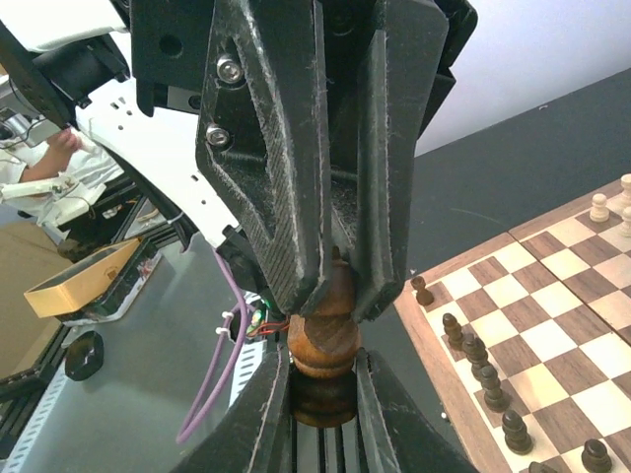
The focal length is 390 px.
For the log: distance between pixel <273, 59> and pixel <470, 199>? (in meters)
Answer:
0.494 m.
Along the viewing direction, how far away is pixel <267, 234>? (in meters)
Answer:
0.083 m.
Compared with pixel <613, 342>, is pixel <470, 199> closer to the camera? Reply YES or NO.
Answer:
NO.
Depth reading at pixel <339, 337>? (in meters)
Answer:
0.084 m.
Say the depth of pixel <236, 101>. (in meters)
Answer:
0.102 m.
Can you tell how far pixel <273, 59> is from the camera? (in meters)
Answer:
0.076 m.
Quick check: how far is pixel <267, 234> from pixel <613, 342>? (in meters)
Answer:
0.328 m.
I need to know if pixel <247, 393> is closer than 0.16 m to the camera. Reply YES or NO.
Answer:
YES.
